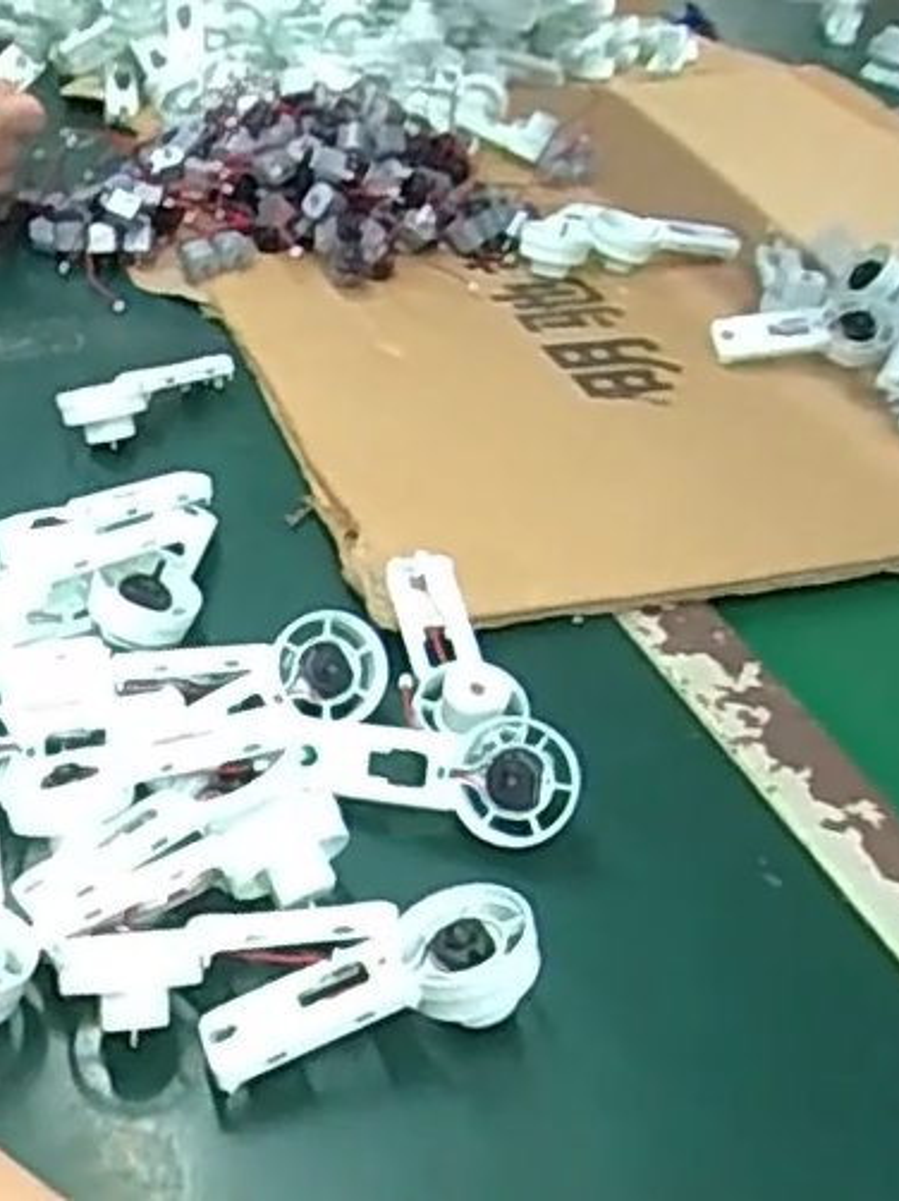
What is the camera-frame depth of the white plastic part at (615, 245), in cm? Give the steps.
Edge pixels: (517, 252), (734, 231)
Physical span across the view ≈ 12.5 cm
Apparent span = √((734 - 517)² + (252 - 231)²) = 218 px
Focal length ≈ 1350 px
Distance = focal length × physical span / apparent span = 1350 × 12.5 / 218 = 77.4 cm
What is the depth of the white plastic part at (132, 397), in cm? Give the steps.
Edge pixels: (62, 423), (235, 368)
Physical span across the view ≈ 8.5 cm
Apparent span = √((235 - 62)² + (423 - 368)²) = 182 px
Distance = focal length × physical span / apparent span = 1350 × 8.5 / 182 = 63.0 cm
